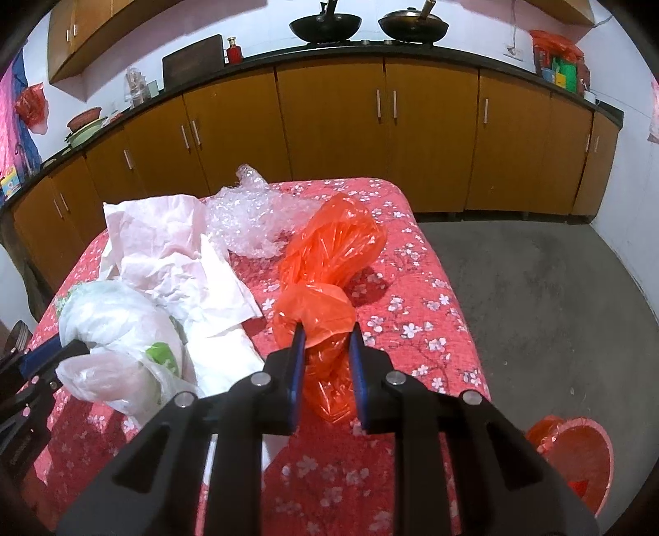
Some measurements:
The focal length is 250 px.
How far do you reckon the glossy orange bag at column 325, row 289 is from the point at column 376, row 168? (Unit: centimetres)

The distance is about 91.6 cm.

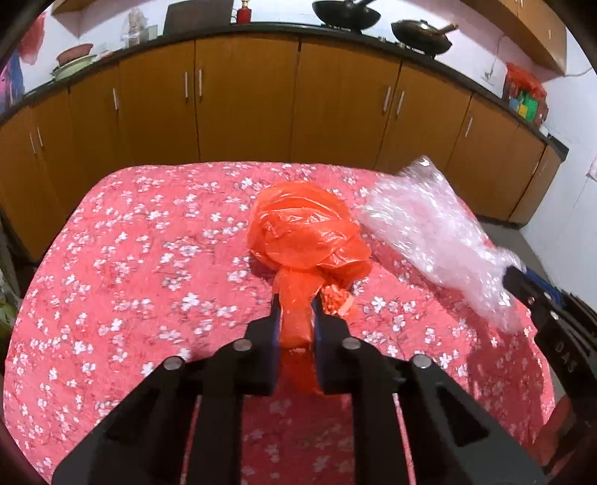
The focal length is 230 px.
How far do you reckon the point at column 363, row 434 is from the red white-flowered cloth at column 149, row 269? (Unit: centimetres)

The distance is about 17.3 cm.

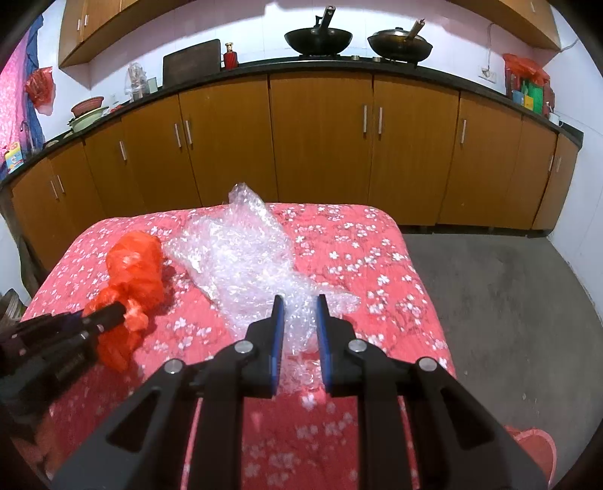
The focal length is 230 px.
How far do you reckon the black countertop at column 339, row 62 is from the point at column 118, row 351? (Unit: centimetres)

The distance is about 91.7 cm.

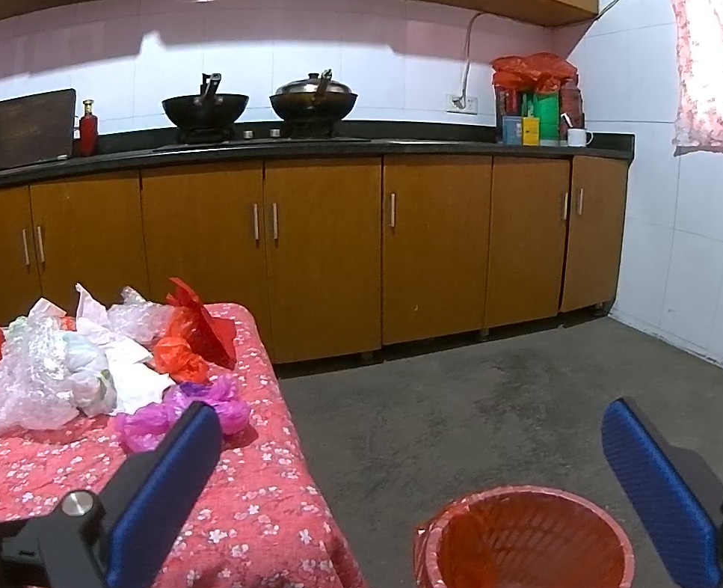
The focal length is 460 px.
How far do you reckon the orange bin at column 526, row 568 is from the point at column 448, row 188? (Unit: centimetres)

The distance is about 121.0 cm.

